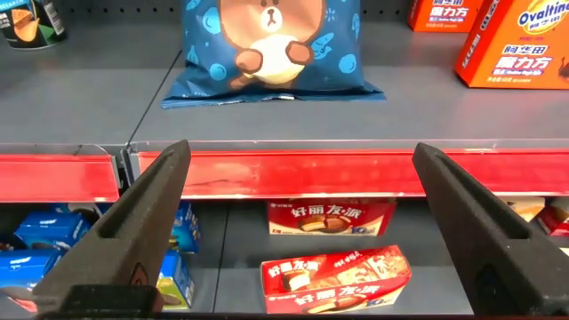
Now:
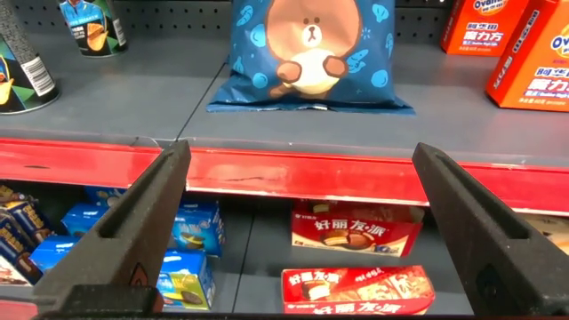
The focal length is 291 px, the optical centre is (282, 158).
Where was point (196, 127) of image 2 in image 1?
[150, 128]
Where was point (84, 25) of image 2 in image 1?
[8, 11]
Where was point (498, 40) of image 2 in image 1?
[464, 15]
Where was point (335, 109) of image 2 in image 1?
[303, 98]
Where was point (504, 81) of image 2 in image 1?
[472, 60]
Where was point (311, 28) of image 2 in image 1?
[270, 11]
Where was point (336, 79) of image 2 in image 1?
[301, 66]
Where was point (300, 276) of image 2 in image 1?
[279, 267]
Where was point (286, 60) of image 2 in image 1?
[245, 47]
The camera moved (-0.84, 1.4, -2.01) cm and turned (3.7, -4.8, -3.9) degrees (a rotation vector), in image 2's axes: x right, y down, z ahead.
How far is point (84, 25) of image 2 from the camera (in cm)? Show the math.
Same point in image 1: (8, 11)
Lens distortion: small
Corrected for the turn = (8, 11) rotated by (-3.7, 4.8, 3.9) degrees = (67, 27)
Shift in x = 67 − 84 = -17 px
Pixels from centre = 67 − 282 = -215 px
Depth = (focal length × move right − pixels from centre × move ahead) ÷ shift = (291 × (-0.84) − (-215) × (-2.01)) ÷ (-17) = (-244.44 − 432.15) ÷ (-17) = -676.59 ÷ (-17) = 39.8 cm
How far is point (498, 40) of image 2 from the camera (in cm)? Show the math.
Same point in image 1: (464, 15)
Lens distortion: small
Corrected for the turn = (464, 15) rotated by (-3.7, 4.8, 3.9) degrees = (503, 44)
Shift in x = 503 − 498 = 5 px, too small to triangulate
Estimated depth ≈ 42.6 cm
